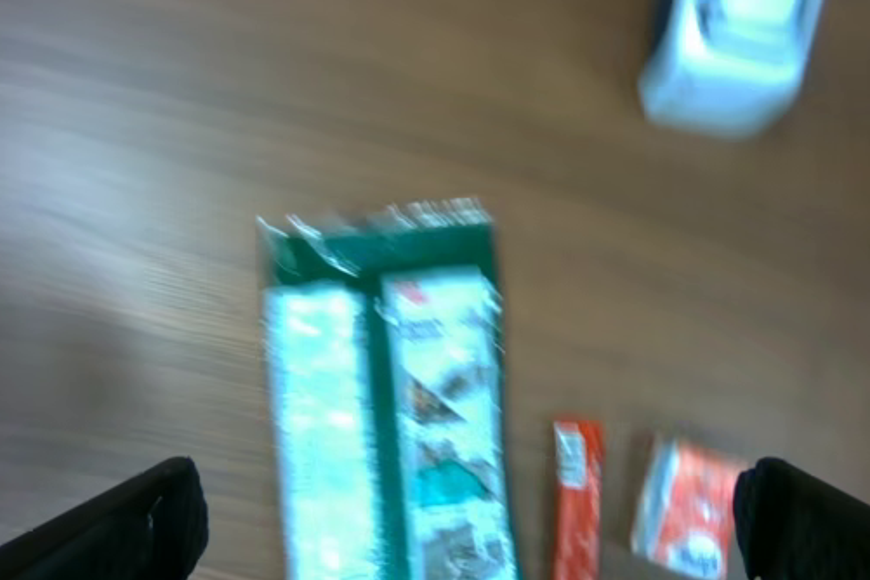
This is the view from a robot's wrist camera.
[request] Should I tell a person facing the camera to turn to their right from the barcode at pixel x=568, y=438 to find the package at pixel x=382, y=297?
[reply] Yes
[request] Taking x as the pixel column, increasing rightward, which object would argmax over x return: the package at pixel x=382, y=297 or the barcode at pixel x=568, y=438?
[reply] The barcode
